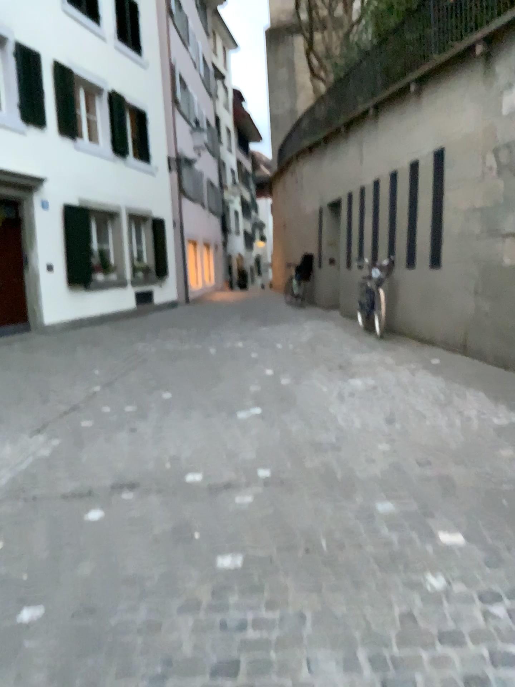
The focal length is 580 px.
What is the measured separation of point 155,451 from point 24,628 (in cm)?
197

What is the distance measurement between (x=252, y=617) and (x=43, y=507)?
1.69 m

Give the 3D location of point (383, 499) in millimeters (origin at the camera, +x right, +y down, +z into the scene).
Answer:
(660, 846, 2998)

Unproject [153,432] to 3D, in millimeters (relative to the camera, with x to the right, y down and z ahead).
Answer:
(-818, 760, 4570)

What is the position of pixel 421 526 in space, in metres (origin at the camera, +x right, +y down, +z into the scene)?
(0.76, 0.88, 2.67)

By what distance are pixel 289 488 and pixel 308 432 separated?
1.03 m

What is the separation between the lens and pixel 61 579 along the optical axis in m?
2.47

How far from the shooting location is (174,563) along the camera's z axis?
253cm

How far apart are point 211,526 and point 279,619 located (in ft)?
2.83

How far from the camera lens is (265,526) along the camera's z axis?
282 centimetres

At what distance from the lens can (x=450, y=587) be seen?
85.5 inches

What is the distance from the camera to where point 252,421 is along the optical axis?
183 inches

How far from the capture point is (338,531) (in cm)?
270

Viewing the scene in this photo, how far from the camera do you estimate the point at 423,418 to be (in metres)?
4.30

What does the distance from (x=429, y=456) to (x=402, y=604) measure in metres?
1.56

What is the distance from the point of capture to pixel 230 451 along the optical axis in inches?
156

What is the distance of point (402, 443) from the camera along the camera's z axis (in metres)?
3.83
